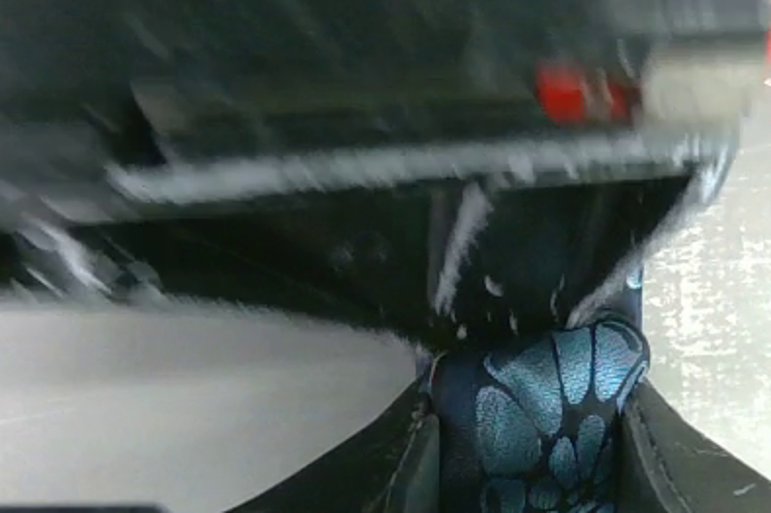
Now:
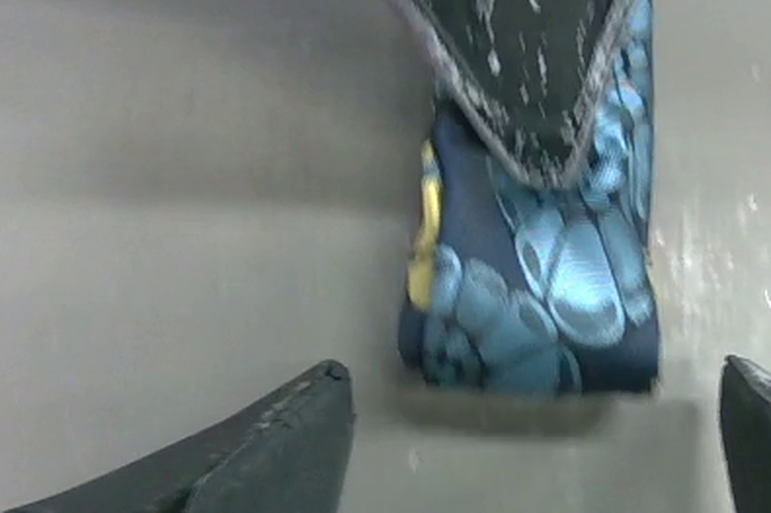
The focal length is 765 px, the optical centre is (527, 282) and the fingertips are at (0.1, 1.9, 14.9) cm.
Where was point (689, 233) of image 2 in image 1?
[687, 287]
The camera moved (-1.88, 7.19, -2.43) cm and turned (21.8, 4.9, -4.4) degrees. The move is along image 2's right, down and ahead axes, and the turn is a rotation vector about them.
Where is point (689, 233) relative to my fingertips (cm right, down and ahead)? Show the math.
In image 1: (687, 287)
Lens distortion: small
Corrected for the turn = (687, 287) rotated by (-21.8, -4.9, 4.4) degrees = (617, 602)
Parallax in y = 602 - 233 = 369 px
Pixels from centre = 602 - 282 = 320 px
Depth = (focal length × move down - pixels from centre × move ahead) / parallax = (765 × 7.19 - 320 × (-2.43)) / 369 = (5500.35 - (-777.6)) / 369 = 6277.95 / 369 = 17.0 cm
Right of the camera = (x - centre x) × depth / focal length = (689 - 527) × 17.0 / 765 = 3.6 cm
Down from the camera = (y - centre y) × depth / focal length = (233 - 282) × 17.0 / 765 = -1.1 cm
Offset = (right, down, depth) - fingertips = (3.6, -1.1, 17.0) - (0.1, 1.9, 14.9) = (3.5, -3.0, 2.1) cm
Is that point where the fingertips would close? no
